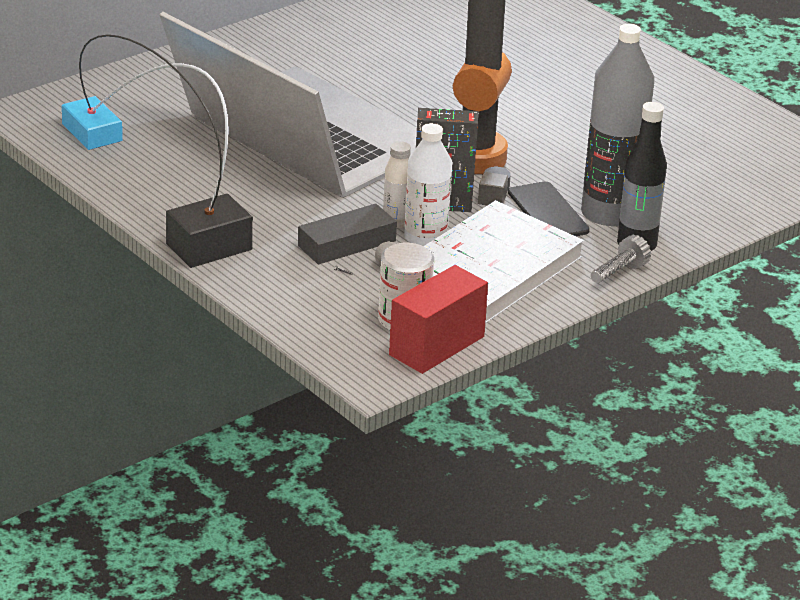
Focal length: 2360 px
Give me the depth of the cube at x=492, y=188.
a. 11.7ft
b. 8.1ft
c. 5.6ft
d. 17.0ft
a
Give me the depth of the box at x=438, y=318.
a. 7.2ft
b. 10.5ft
b
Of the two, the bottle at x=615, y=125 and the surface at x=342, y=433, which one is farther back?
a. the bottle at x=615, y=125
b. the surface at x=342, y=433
b
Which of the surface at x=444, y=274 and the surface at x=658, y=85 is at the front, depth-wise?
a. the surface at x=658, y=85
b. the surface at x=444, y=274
b
